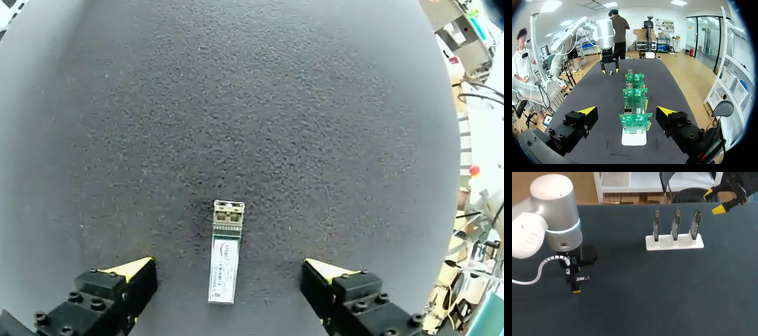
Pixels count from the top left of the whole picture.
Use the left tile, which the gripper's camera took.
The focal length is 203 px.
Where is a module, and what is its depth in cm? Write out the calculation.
Position in the image: (224, 265)
Endpoints: (210, 251), (238, 253)
Size in pixels = √((238 − 210)² + (253 − 251)²) = 28 px
Real size ≈ 1.3 cm
Distance = focal length × real size ÷ size in pixels = 203 × 1.3 ÷ 28 = 9.4 cm
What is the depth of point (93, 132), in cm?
9.7
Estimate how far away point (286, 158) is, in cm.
10.0
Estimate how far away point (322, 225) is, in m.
0.101
